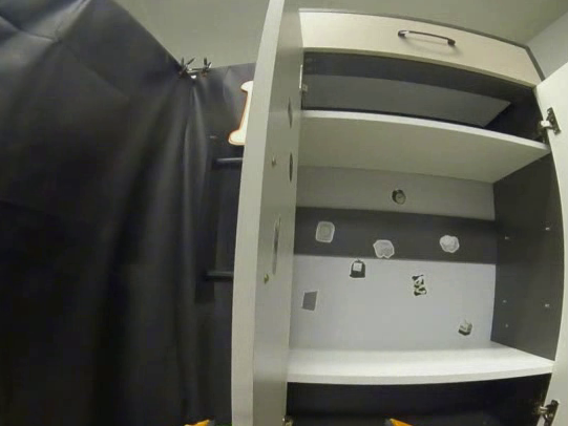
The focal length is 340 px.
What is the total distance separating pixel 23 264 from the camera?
1.601ft

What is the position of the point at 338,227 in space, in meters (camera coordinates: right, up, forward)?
(0.128, -0.036, 0.780)

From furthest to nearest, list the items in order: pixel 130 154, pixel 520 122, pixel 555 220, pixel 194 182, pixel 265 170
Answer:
1. pixel 194 182
2. pixel 130 154
3. pixel 520 122
4. pixel 555 220
5. pixel 265 170

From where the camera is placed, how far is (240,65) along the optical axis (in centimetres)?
121.2

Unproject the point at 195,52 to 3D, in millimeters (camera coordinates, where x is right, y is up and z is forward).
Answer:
(-383, 820, 1290)

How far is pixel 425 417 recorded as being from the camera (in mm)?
566

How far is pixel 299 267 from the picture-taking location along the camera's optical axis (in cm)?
76.3

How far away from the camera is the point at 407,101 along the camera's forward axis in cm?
75.4

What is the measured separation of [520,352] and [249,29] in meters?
1.627

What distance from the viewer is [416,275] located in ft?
2.426

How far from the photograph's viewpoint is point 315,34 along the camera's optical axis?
580 millimetres

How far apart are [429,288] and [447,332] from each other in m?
0.136

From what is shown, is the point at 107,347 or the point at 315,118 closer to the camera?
the point at 315,118

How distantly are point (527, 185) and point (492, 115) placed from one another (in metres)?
0.255

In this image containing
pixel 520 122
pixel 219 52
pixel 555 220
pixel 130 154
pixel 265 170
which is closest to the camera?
pixel 265 170

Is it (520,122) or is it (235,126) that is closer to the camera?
(520,122)

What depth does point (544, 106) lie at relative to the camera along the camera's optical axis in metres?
0.498

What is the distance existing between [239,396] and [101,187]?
0.755 metres

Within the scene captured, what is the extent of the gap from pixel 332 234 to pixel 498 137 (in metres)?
0.445

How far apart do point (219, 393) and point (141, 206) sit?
2.321 ft

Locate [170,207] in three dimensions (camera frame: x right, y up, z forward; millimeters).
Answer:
(-373, 32, 1066)

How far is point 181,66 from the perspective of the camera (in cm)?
118.7

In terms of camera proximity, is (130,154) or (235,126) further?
(235,126)
